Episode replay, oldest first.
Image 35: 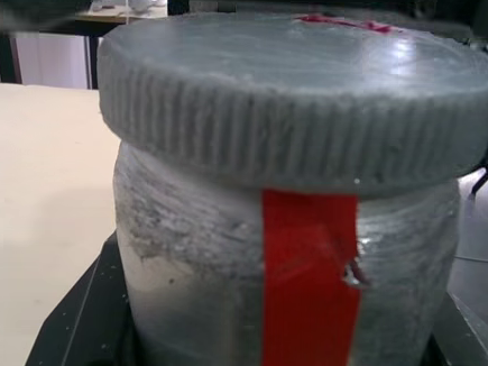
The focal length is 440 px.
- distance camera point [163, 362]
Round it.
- Approx. 0.06 metres.
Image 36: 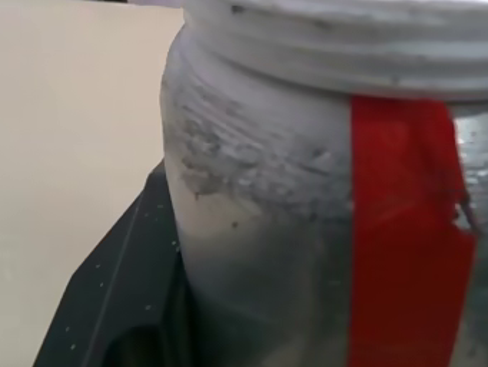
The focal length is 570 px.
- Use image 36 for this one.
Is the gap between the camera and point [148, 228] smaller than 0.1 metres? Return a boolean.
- True
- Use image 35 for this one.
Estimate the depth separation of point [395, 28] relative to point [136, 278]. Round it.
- Approx. 0.02 metres.
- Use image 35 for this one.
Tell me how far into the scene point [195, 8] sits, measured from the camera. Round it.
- Approx. 0.10 metres.
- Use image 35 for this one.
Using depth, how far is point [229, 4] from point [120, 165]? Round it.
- Approx. 0.06 metres.
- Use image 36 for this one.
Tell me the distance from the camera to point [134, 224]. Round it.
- Approx. 0.07 metres.
